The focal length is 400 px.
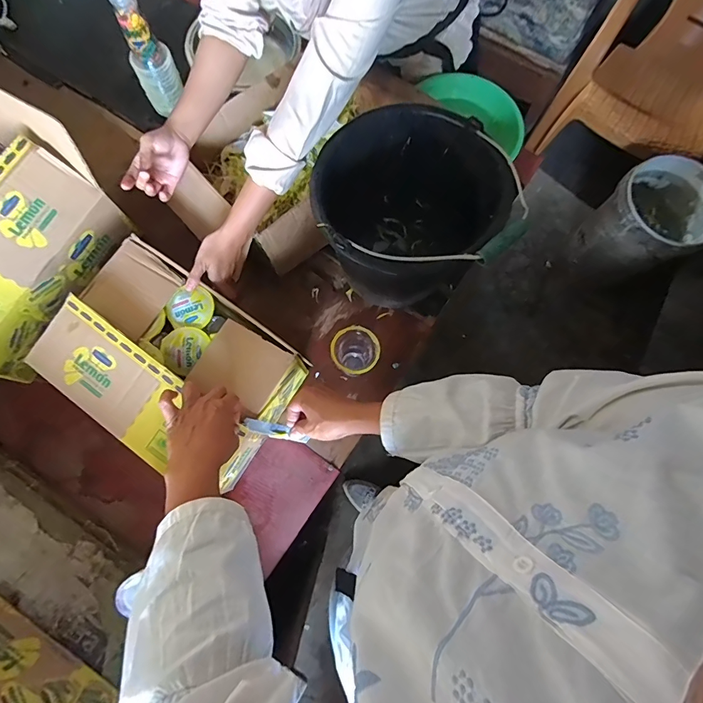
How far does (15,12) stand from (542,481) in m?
1.31

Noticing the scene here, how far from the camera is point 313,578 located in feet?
3.93

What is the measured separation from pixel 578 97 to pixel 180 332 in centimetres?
147.4

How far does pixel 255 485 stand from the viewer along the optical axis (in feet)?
2.21

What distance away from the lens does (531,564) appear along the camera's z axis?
8.70 inches

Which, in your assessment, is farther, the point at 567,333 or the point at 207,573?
the point at 567,333

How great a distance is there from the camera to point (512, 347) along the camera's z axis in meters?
1.50

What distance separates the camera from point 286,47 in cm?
83.3

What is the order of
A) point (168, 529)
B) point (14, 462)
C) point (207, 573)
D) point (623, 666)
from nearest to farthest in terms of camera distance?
point (623, 666) → point (207, 573) → point (168, 529) → point (14, 462)

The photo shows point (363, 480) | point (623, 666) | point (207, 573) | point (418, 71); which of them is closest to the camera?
point (623, 666)

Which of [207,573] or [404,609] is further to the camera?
[207,573]

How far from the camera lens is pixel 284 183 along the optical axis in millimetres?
564

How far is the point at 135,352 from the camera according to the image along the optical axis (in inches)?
22.03

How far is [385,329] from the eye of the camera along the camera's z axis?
72.8 centimetres

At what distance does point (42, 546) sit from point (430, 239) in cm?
81.4

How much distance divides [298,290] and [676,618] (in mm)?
665

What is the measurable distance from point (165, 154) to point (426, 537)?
2.150 ft

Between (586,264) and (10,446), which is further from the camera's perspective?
(586,264)

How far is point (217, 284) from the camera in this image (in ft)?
2.05

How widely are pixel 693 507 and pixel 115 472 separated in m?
0.75

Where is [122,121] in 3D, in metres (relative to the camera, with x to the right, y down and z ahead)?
(-0.459, -0.461, 0.806)

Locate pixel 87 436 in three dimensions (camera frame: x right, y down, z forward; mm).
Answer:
(-447, 144, 682)

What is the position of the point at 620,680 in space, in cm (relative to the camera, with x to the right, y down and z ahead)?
(10.7, 13.0, 15.9)
